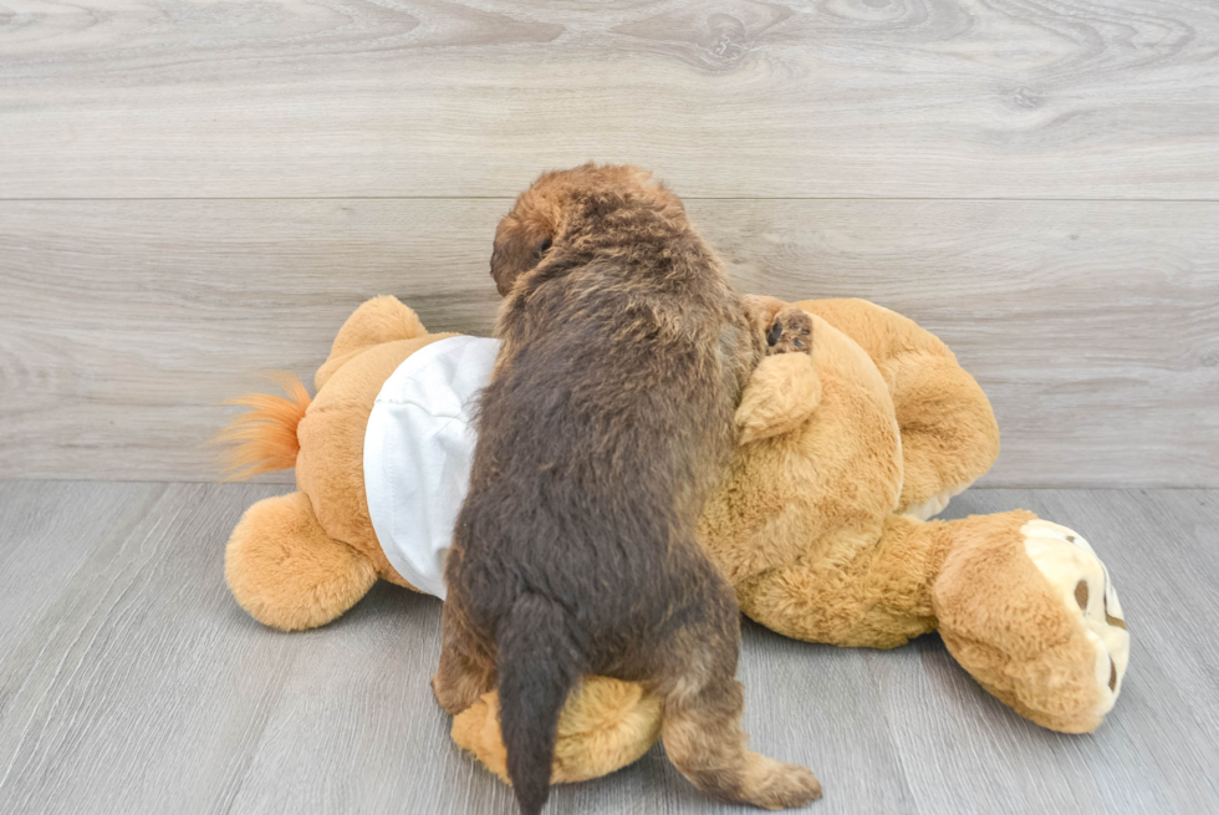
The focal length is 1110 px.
Relative to the camera, the teddy bear sits at a depth of 665 millimeters.
In the real world, the longest dimension of the teddy bear is about 540 millimeters.
The teddy bear is roughly 297 millimeters across.
